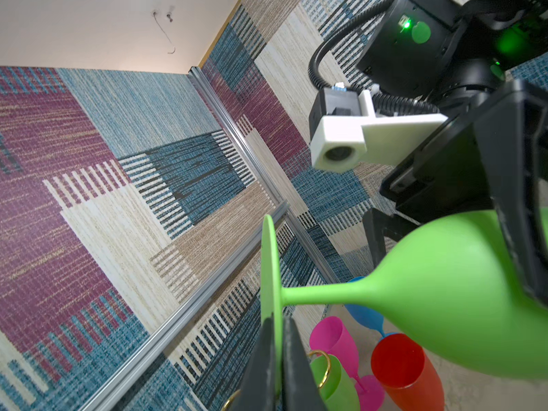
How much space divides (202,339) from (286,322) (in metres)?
0.536

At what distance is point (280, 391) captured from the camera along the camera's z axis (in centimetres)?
7.3

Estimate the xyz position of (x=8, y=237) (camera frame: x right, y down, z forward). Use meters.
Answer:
(-0.416, 0.047, 0.372)

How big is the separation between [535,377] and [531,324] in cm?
2.5

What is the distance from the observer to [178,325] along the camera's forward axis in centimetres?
45.5

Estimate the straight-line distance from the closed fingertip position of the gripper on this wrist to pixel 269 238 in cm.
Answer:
3.7

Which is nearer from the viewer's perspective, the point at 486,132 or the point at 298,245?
the point at 486,132

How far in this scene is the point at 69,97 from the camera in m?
0.505

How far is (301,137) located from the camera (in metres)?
0.763

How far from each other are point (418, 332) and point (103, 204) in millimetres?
564

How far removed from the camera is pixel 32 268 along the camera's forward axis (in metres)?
0.379

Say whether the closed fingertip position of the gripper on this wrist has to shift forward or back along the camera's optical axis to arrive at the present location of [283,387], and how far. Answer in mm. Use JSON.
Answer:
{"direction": "back", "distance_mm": 27}

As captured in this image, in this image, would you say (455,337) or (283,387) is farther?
(455,337)

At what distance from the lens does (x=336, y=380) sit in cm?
40.6

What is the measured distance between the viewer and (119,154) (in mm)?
540

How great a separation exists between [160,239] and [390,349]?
508 millimetres

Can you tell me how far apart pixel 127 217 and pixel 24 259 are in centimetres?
16.3

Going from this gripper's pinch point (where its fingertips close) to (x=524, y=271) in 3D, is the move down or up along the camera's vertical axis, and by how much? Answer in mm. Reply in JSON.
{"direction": "up", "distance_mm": 24}

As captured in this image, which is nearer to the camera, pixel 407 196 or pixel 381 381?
pixel 407 196

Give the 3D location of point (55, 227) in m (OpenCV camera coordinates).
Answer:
(-0.384, 0.037, 0.416)

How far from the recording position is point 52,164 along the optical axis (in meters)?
0.442

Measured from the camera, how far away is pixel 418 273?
106 millimetres

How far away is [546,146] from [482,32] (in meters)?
0.138

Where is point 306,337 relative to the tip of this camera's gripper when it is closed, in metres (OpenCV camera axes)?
(0.102, 0.348, 0.652)

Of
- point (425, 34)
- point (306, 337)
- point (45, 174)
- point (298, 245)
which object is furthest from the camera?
point (298, 245)

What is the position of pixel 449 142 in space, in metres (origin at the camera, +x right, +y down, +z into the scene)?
(0.103, -0.035, 0.131)

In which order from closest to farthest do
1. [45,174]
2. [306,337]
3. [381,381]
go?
[381,381]
[45,174]
[306,337]
